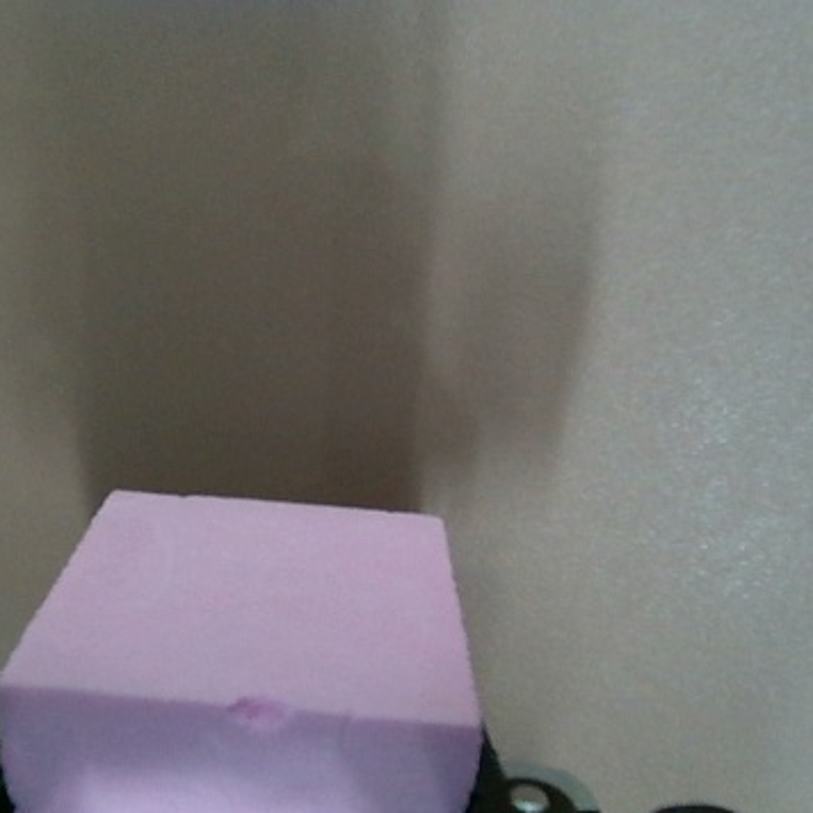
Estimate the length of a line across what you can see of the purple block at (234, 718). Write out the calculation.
Actual size ≈ 6.0 cm
Opposite edges: (1, 718), (478, 718)
Size in the image = 478 − 1 = 477 px
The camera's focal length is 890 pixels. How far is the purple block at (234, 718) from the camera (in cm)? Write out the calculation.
Depth = focal length × actual size ÷ size in the image = 890 × 6.0 ÷ 477 = 11.2 cm
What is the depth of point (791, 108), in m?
0.147
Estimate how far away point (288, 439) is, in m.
0.185
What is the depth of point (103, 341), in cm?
18.8
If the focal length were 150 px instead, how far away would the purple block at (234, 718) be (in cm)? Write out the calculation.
Depth = focal length × actual size ÷ size in the image = 150 × 6.0 ÷ 477 = 1.9 cm
